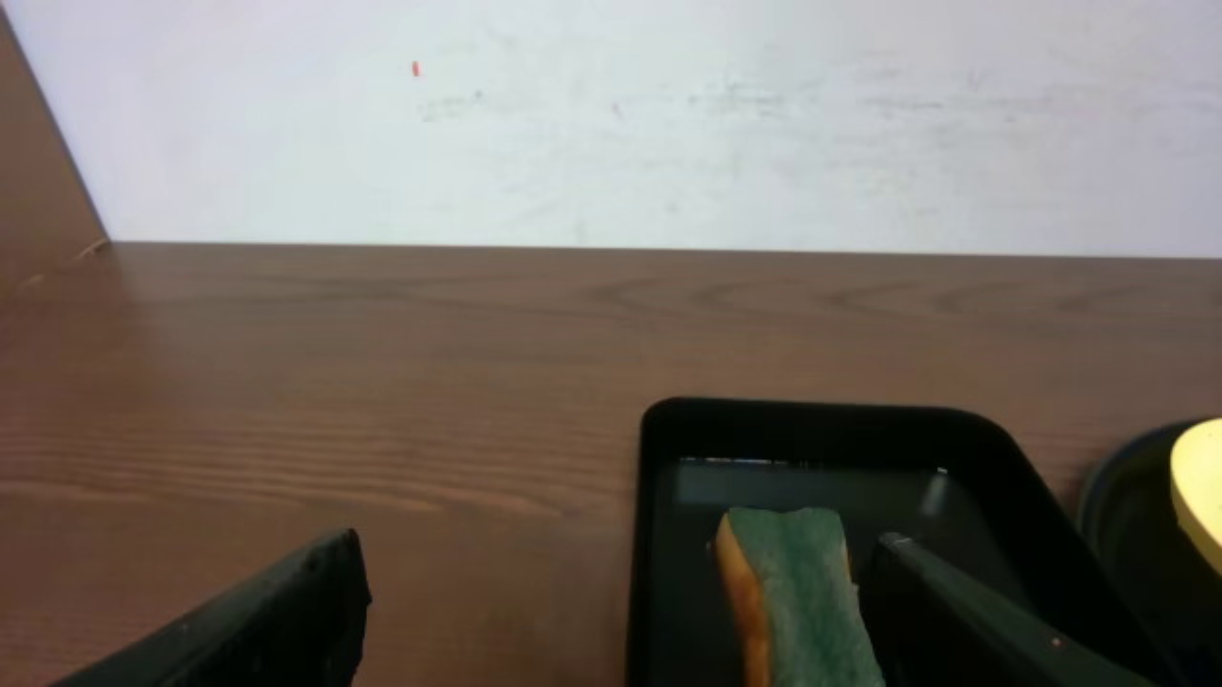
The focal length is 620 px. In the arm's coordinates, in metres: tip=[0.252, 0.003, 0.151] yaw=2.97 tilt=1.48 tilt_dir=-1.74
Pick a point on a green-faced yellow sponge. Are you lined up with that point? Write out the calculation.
Green-faced yellow sponge: pixel (783, 554)
Where the gripper would land, going straight down: below the image
Gap right in the image ≈ 0.071 m
Gap up in the image ≈ 0.111 m
Image right, in the arm's axes = (cos(yaw), sin(yaw)) = (cos(2.97), sin(2.97)) = (-0.985, 0.171)
Image up, in the arm's axes = (-sin(yaw), cos(yaw)) = (-0.171, -0.985)
Move = gap right × image right + gap up × image up = 0.071 × (-0.985, 0.171) + 0.111 × (-0.171, -0.985) = (-0.089, -0.097) m
New position = tip + move = (0.252, 0.003) + (-0.089, -0.097) = (0.163, -0.094) m
Distance to move = √((-0.089)² + (-0.097)²) = 0.132 m
Lined up (within 0.02 m)? 0.132 ≥ 0.02, so no
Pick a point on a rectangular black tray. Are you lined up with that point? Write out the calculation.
Rectangular black tray: pixel (923, 474)
Where the gripper would land, going straight down: below the image
Gap right in the image ≈ 0.169 m
Gap up in the image ≈ 0.188 m
Image right, in the arm's axes = (cos(yaw), sin(yaw)) = (cos(2.97), sin(2.97)) = (-0.985, 0.171)
Image up, in the arm's axes = (-sin(yaw), cos(yaw)) = (-0.171, -0.985)
Move = gap right × image right + gap up × image up = 0.169 × (-0.985, 0.171) + 0.188 × (-0.171, -0.985) = (-0.199, -0.156) m
New position = tip + move = (0.252, 0.003) + (-0.199, -0.156) = (0.053, -0.153) m
Distance to move = √((-0.199)² + (-0.156)²) = 0.253 m
Lined up (within 0.02 m)? 0.253 ≥ 0.02, so no
